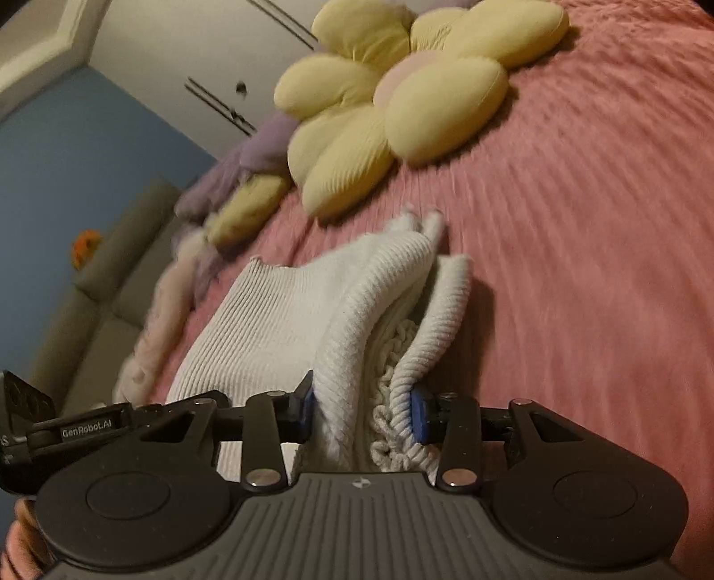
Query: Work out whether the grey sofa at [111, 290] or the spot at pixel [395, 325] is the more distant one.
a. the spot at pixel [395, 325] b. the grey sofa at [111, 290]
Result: b.
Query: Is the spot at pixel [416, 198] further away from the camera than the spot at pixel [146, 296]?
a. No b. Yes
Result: a.
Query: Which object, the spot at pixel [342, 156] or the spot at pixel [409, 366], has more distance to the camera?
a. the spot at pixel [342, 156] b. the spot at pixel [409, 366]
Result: a.
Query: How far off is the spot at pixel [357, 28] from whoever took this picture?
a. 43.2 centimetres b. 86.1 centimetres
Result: a.
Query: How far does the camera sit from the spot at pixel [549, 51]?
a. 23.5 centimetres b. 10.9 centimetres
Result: a.
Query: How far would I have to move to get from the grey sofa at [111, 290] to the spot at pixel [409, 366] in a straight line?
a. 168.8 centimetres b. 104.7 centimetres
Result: a.
